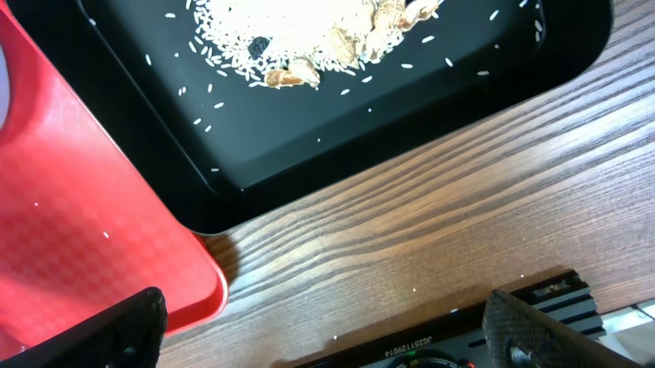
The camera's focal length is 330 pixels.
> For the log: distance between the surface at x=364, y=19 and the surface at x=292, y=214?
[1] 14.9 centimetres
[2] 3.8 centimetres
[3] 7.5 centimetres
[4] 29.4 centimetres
1
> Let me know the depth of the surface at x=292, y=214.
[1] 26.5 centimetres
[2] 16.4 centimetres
1
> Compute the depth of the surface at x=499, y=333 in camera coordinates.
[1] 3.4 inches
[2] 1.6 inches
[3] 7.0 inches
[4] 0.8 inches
1
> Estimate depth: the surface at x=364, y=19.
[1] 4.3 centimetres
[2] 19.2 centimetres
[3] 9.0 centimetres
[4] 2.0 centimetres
2
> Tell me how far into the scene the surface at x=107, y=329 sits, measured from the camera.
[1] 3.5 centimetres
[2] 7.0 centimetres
2
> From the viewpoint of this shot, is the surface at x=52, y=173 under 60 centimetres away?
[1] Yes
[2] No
1
